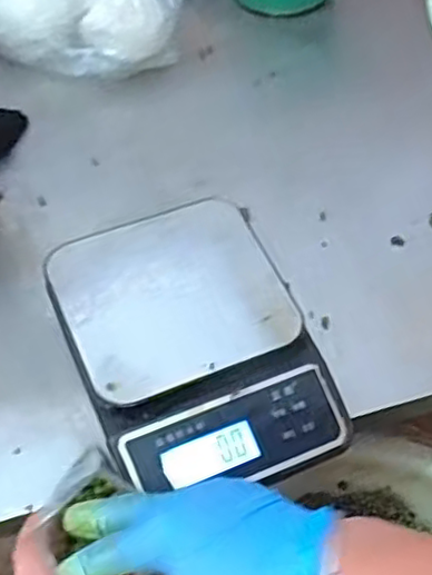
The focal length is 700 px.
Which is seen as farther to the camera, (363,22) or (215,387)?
(363,22)

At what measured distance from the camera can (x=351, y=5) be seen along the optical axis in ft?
2.607

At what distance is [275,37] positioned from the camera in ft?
2.562

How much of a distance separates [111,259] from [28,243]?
0.114 metres

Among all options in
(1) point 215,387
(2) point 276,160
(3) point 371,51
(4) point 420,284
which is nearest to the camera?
(1) point 215,387

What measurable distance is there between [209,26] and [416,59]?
0.686ft

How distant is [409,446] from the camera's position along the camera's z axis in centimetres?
59.6

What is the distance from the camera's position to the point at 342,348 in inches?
20.62

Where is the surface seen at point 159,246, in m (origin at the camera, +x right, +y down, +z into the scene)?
(-0.037, -0.025, 0.527)

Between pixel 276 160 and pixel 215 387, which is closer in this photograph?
pixel 215 387

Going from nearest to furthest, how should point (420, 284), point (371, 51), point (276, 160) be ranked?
point (420, 284) → point (276, 160) → point (371, 51)

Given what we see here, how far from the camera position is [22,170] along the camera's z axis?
670 mm

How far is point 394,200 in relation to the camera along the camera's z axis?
62.3 centimetres

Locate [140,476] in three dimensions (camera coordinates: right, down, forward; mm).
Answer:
(-48, 120, 444)

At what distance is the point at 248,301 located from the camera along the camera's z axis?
1.613 feet

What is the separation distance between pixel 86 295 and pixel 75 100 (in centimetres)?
28.5

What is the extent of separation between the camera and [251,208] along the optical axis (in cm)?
62.1

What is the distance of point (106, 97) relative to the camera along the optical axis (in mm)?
730

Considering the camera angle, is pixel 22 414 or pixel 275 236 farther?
pixel 275 236

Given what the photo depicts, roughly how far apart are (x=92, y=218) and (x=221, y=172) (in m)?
0.118

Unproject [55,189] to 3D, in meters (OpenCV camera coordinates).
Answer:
(-0.131, -0.076, 0.654)

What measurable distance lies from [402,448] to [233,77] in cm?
39.8

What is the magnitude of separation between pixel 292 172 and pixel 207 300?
0.207m
